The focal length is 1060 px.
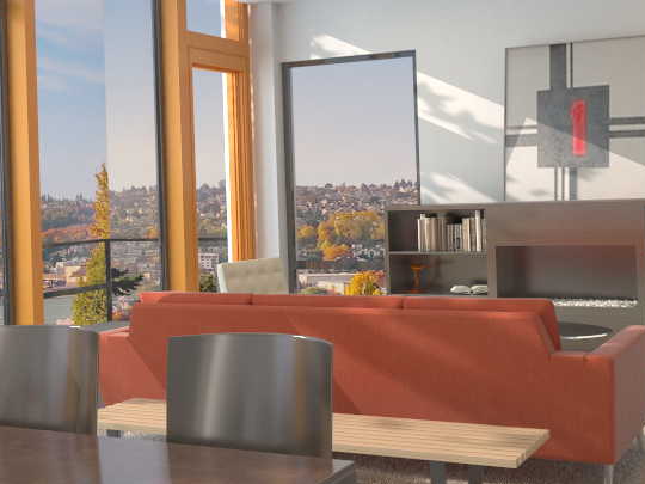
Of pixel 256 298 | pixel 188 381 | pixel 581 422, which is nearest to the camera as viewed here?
pixel 188 381

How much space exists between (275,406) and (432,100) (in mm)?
7139

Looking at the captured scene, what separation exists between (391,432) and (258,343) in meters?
1.67

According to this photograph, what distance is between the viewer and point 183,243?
9.13 m

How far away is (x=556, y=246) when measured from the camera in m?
8.53

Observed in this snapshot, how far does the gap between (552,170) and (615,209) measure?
0.74 metres

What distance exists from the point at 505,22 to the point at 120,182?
363cm

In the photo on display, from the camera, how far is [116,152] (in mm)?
8571

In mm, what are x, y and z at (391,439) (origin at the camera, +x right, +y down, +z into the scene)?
(265, 762, 4189)

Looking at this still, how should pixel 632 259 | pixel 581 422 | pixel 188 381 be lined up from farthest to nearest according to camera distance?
pixel 632 259
pixel 581 422
pixel 188 381

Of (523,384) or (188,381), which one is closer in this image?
(188,381)

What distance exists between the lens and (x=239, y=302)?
505cm

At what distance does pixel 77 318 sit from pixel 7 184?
128 cm

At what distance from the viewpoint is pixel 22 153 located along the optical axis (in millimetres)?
7353

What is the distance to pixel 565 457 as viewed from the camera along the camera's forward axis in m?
4.47

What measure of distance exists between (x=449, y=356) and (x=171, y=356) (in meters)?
2.04

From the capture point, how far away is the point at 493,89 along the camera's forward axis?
935cm

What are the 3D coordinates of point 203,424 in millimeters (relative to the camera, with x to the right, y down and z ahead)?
(-310, 475, 2785)

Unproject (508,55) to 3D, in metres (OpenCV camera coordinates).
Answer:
(1.60, -1.61, 9.12)

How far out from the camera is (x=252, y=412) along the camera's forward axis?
277 cm

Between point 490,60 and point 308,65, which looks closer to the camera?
point 490,60

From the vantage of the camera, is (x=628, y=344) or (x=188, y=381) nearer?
(x=188, y=381)

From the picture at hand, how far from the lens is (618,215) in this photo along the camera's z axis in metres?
8.29
